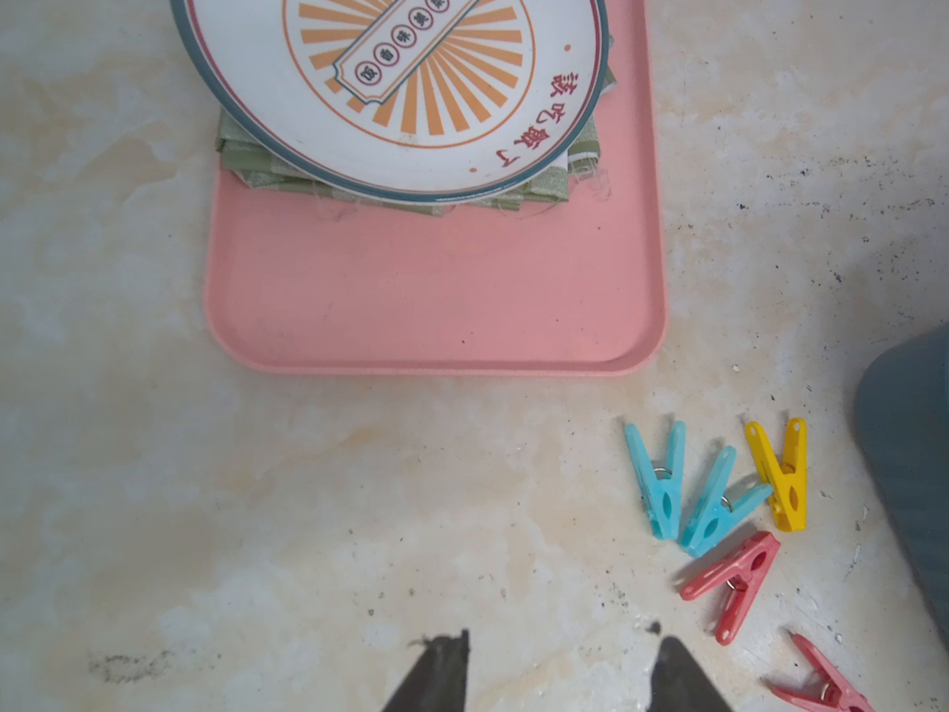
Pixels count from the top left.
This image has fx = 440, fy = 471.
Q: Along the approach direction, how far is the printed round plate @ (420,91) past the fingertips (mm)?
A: 200 mm.
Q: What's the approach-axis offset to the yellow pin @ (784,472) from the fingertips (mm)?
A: 128 mm ahead.
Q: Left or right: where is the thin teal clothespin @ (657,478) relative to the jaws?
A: Right for the thin teal clothespin @ (657,478).
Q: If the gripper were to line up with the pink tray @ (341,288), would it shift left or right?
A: left
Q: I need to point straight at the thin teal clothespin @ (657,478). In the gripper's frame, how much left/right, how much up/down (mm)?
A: You'd move 56 mm to the right and 42 mm down.
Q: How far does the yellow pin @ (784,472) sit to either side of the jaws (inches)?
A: 5.0 in to the right.
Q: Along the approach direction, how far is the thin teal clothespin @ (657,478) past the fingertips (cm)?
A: Roughly 11.2 cm.
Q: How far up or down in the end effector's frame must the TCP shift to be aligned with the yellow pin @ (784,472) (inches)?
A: The gripper's vertical error to the yellow pin @ (784,472), expressed in its own frame, is 2.0 in down.
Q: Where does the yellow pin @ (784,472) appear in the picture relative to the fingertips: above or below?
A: The yellow pin @ (784,472) appears above the fingertips in the picture.
